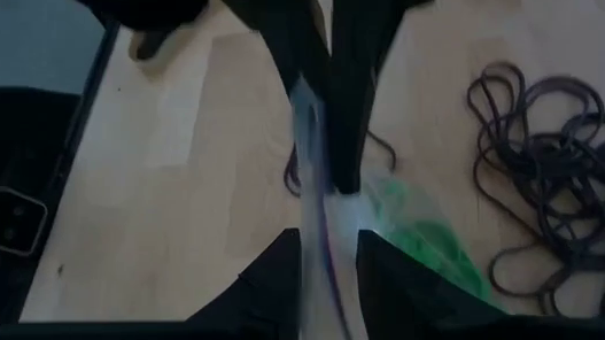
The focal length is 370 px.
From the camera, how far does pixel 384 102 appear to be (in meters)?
0.28

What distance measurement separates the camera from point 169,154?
0.995 feet

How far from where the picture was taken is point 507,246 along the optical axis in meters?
0.21

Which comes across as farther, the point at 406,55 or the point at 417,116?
the point at 406,55

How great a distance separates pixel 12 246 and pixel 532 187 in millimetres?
355

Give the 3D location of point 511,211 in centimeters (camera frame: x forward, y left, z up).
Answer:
(21.8, -12.1, -2.4)

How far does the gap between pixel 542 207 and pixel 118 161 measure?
1.018 ft

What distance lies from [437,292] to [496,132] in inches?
8.19

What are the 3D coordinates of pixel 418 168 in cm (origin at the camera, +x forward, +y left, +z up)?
(24.5, -7.5, 0.1)

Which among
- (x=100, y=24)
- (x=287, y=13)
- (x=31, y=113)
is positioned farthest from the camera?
(x=100, y=24)

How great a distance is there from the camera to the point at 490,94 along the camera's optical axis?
255 millimetres

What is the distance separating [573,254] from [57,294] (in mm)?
336

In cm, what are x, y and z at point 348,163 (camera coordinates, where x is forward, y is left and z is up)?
(11.5, -1.4, 0.2)

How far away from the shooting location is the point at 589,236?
0.20m

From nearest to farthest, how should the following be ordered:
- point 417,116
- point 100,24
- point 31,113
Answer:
point 417,116 < point 31,113 < point 100,24

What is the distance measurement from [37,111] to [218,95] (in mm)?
210

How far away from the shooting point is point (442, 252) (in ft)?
0.71

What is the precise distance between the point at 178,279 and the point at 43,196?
0.16 meters

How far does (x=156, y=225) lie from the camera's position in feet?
0.90

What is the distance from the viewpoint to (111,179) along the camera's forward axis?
30.6 centimetres

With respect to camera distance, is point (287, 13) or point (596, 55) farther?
point (596, 55)

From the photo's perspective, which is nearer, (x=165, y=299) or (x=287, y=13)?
(x=287, y=13)

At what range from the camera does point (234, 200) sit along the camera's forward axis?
26.8cm
